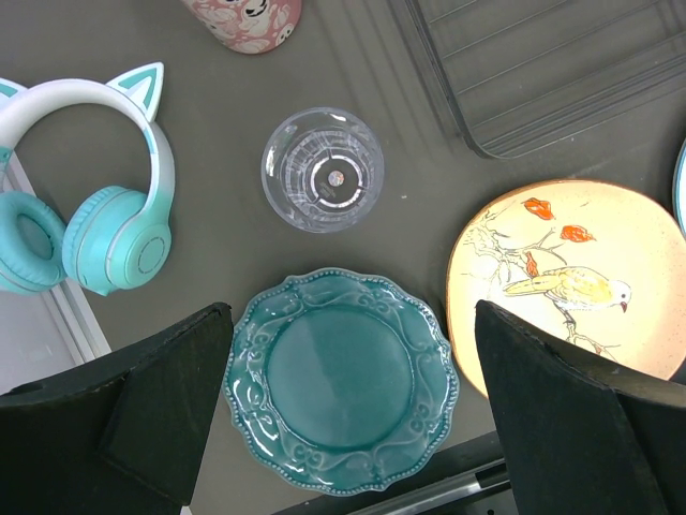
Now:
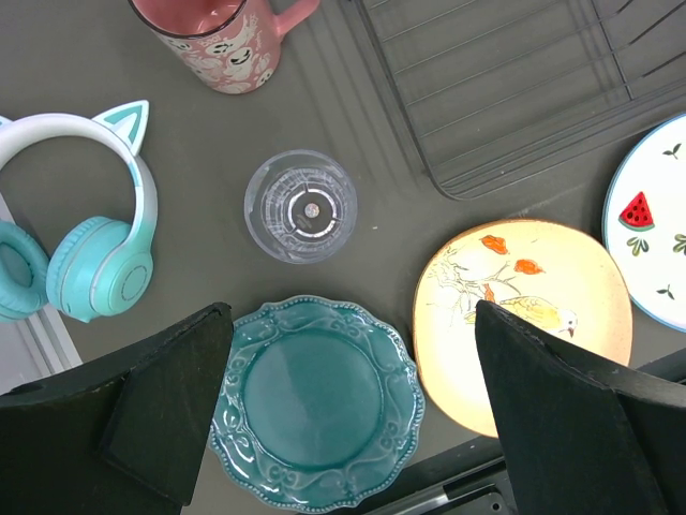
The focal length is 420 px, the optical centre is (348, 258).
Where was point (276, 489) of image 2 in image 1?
[300, 469]
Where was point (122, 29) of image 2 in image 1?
out of view
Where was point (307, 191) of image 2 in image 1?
[330, 158]
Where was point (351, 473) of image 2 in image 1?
[378, 456]
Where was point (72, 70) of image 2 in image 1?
[85, 33]
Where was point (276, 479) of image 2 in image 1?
[300, 458]
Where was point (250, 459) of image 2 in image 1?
[274, 437]
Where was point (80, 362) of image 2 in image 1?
[103, 336]
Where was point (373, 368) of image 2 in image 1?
[403, 347]
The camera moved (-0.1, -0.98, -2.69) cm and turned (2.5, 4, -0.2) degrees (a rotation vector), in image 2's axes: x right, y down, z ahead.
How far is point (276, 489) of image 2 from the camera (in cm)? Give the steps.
Match in image 1: (300, 469)
Lens distortion: small
Without the rotation = (300, 469) rotated by (-2.5, -4, 0.2) degrees = (268, 495)
Disparity in x = 268 - 276 = -8 px, too small to triangulate
Estimated depth ≈ 38.9 cm
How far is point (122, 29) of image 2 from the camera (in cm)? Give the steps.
Match in image 1: out of view, so can't triangulate
Estimated depth ≈ 39.0 cm
